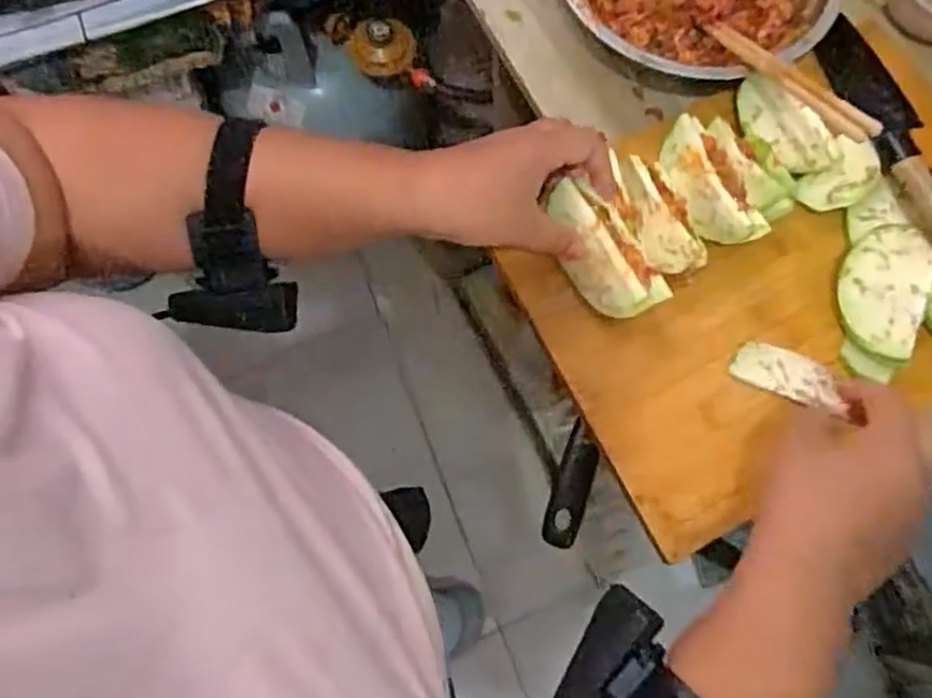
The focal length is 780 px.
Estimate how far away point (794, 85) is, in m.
0.501
